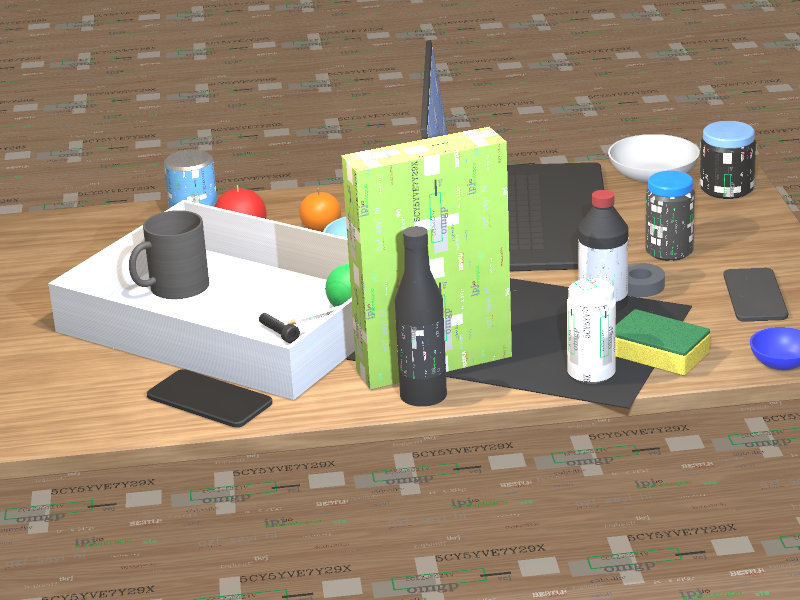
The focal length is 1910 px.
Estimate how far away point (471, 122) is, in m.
5.639
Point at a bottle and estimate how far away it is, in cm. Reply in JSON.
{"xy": [420, 326], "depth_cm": 236.4}
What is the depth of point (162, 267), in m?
2.681
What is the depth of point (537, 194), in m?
2.931
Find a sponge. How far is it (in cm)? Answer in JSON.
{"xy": [661, 342], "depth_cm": 245.7}
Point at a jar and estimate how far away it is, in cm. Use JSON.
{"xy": [670, 215], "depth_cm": 270.2}
